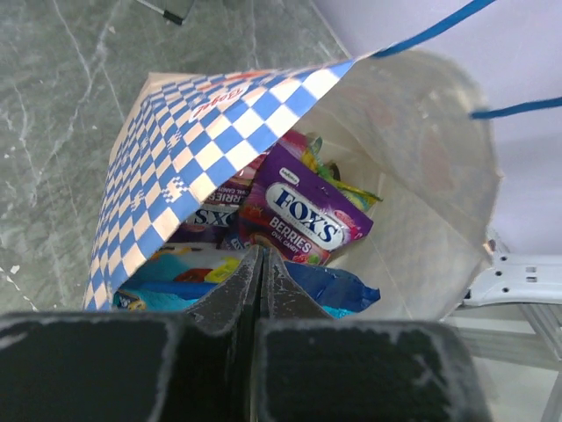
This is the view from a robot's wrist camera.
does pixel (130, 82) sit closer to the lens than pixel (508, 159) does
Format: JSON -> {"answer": true}
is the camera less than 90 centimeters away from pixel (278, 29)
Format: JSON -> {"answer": true}
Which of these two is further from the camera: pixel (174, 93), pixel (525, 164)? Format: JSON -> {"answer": "pixel (525, 164)"}
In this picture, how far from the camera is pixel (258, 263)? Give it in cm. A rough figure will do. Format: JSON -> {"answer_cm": 12}
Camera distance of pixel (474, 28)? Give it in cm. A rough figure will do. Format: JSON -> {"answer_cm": 50}
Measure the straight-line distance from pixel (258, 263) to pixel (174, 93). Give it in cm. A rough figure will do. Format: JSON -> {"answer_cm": 18}
